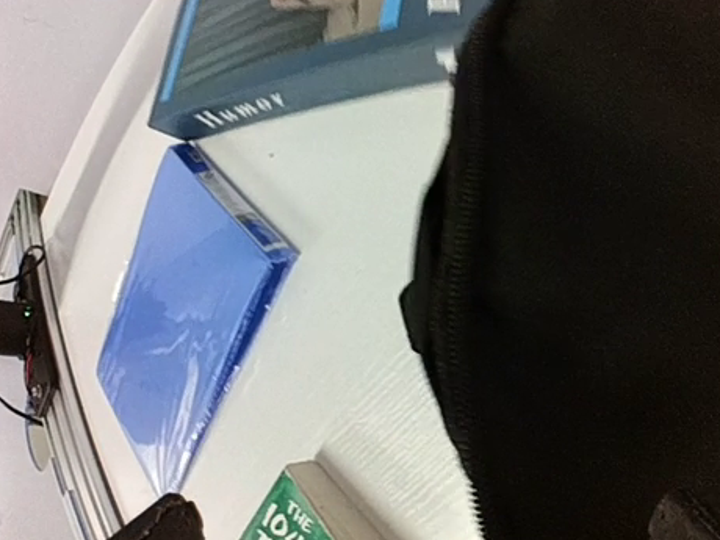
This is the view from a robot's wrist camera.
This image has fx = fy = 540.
Input: Sweeping your eyes across from the left edge, would the blue folder be seen before or after the midpoint?
Output: before
Input: For a narrow frame that holds only half the photo, right or left, which half should go in so the part of the bag at pixel 673,298 is included?
Output: right
Input: For a narrow frame that holds only half the photo, left or right, which half should go in so the part of the bag at pixel 673,298 is included?
Output: right
Input: Suppose the lens faces south horizontally: is the blue folder more to the east or west of the image centre?
Output: east
